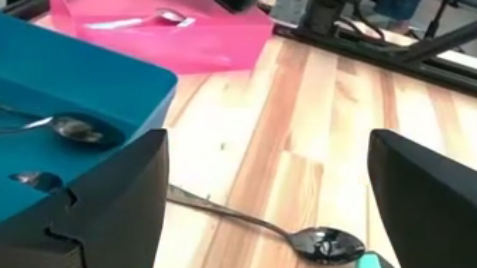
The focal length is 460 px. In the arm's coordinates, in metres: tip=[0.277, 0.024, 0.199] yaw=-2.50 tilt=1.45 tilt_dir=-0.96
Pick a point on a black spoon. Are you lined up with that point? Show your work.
Black spoon: pixel (71, 124)
Spot straight below the gripper: below the picture
Offset right in the picture ≈ -0.108 m
Offset up in the picture ≈ 0.248 m
Picture right, in the arm's axes = (cos(yaw), sin(yaw)) = (cos(-2.50), sin(-2.50)) = (-0.801, -0.598)
Picture up, in the arm's axes = (-sin(yaw), cos(yaw)) = (0.598, -0.801)
Move = offset right × picture right + offset up × picture up = -0.108 × (-0.801, -0.598) + 0.248 × (0.598, -0.801) = (0.235, -0.134) m
New position = tip + move = (0.277, 0.024) + (0.235, -0.134) = (0.512, -0.110) m
Distance to move = √(0.235² + (-0.134)²) = 0.271 m
Lined up (within 0.02 m)? 0.271 ≥ 0.02, so no
